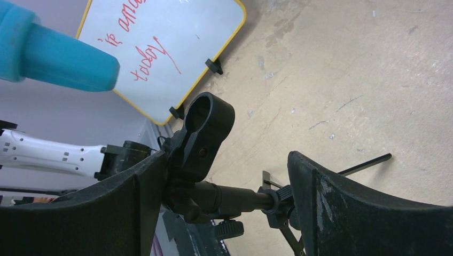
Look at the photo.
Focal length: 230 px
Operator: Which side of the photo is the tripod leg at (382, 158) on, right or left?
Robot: right
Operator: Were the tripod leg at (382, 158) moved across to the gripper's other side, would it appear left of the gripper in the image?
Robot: yes
